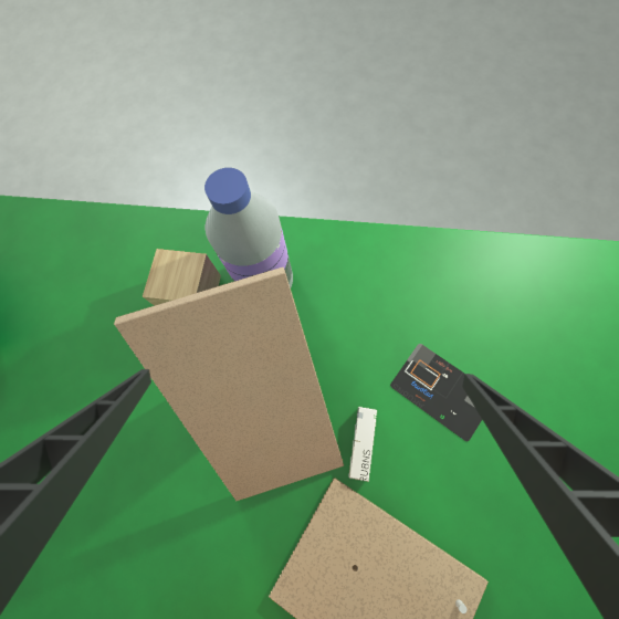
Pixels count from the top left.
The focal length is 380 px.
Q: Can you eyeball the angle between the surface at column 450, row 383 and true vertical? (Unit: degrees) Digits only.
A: 90
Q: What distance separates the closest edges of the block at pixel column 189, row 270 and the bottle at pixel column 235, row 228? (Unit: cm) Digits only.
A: 2.0
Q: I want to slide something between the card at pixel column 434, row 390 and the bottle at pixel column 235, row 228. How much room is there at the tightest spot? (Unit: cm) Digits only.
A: 14.1
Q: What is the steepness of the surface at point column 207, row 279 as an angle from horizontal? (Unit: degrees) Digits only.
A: 90
